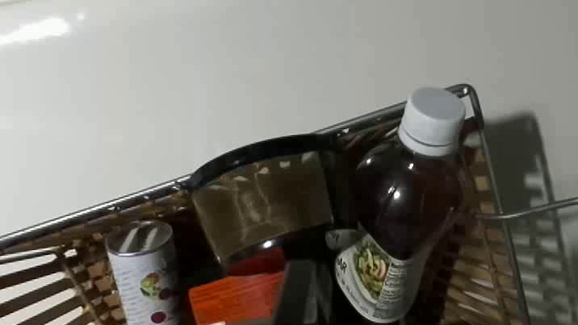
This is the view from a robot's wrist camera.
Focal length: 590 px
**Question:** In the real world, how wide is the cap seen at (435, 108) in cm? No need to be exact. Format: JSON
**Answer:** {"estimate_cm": 3}

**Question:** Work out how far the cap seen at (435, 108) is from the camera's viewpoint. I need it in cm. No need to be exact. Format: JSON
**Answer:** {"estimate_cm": 29}

